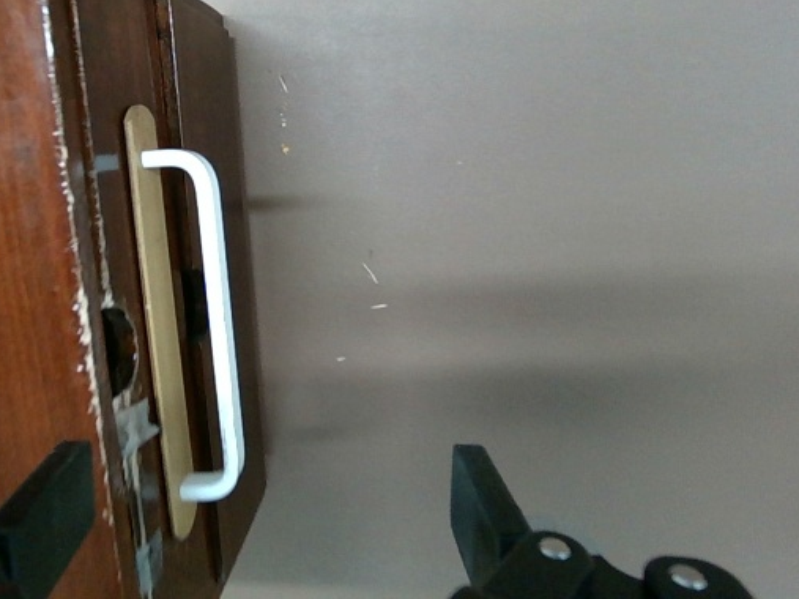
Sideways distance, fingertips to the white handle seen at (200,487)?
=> left: 41 mm
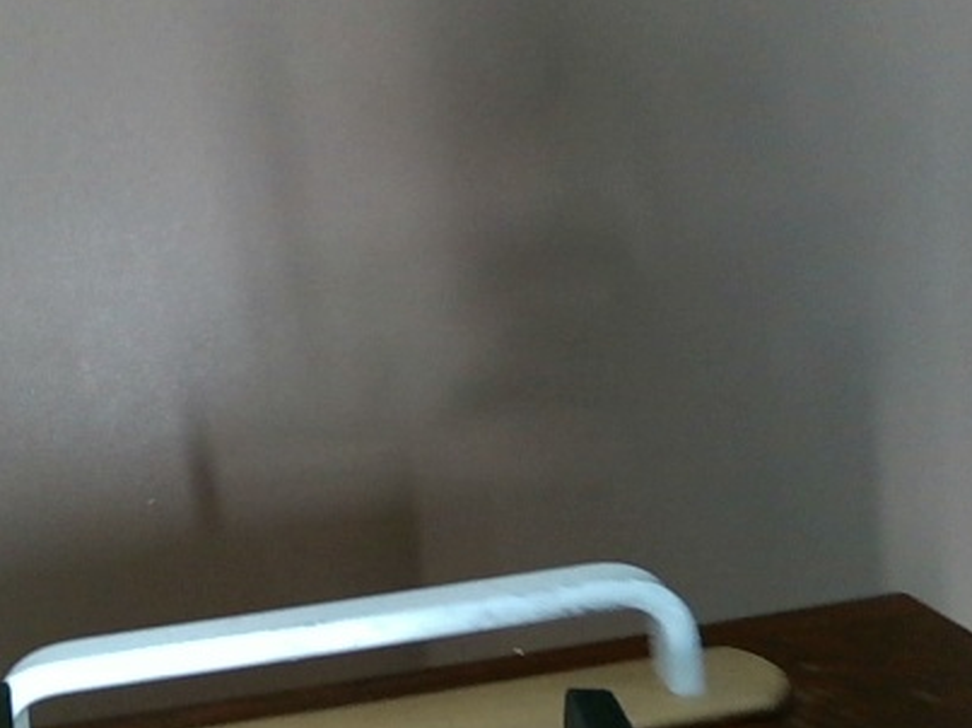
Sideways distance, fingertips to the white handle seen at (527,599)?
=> right: 51 mm
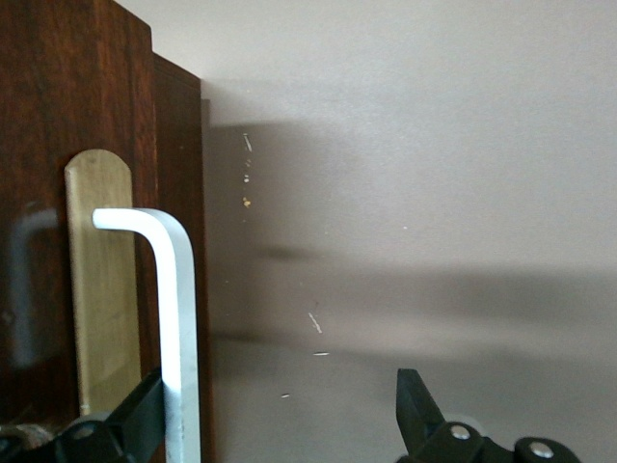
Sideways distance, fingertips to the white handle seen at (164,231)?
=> left: 41 mm
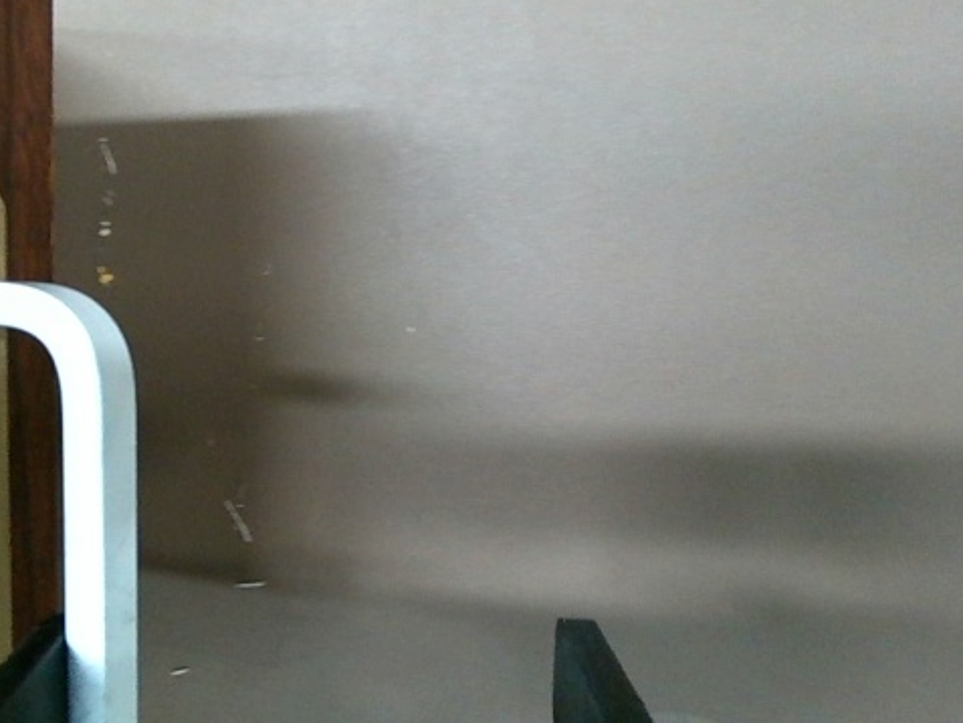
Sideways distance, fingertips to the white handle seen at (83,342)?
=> left: 39 mm
